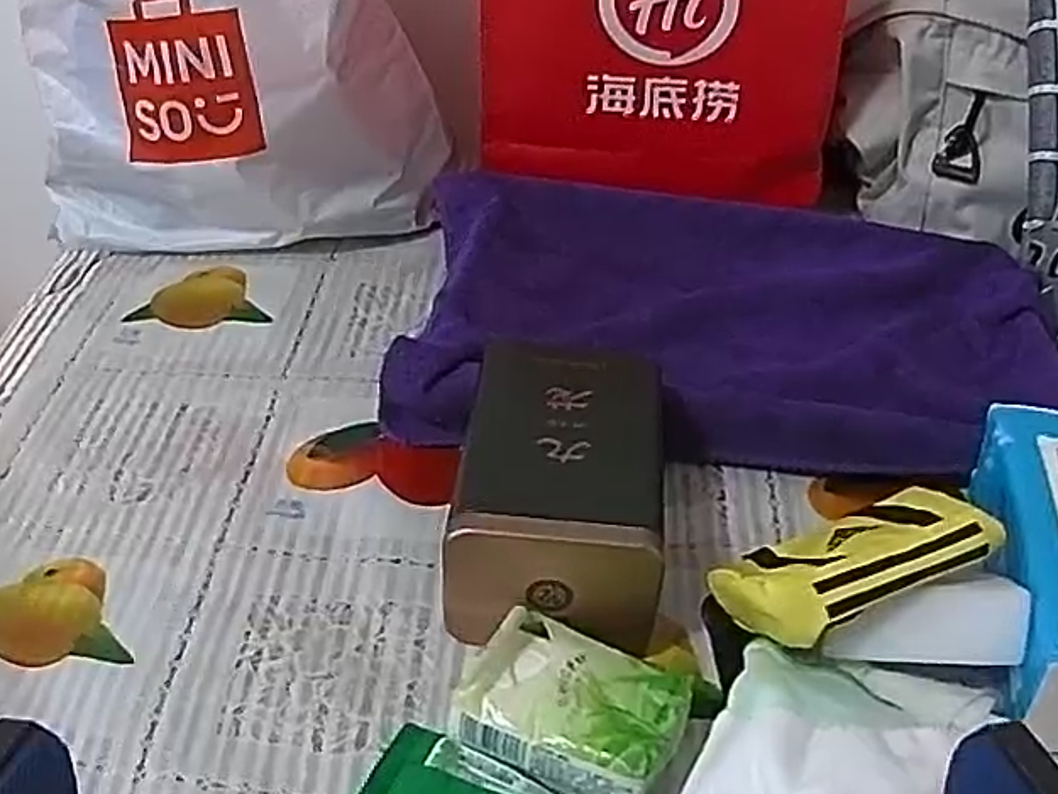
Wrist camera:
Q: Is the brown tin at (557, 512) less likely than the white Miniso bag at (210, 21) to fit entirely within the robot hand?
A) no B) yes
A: A
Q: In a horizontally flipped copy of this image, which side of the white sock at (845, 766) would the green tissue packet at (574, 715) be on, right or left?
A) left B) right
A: B
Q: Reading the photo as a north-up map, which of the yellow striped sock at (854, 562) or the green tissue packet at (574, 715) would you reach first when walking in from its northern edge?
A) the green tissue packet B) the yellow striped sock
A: B
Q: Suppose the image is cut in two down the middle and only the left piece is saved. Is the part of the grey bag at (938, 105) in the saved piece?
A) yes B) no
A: B
